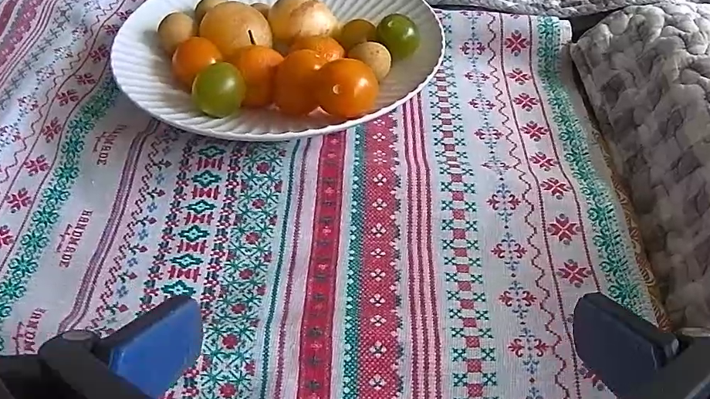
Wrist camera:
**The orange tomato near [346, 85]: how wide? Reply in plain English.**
Width-wise, the orange tomato near [346, 85] comes in at 31 mm.

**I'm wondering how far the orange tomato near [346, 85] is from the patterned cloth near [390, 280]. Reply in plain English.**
The vector from the patterned cloth near [390, 280] to the orange tomato near [346, 85] has a length of 97 mm.

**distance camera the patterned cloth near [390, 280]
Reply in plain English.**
Seen from the camera, the patterned cloth near [390, 280] lies at a depth of 267 mm.

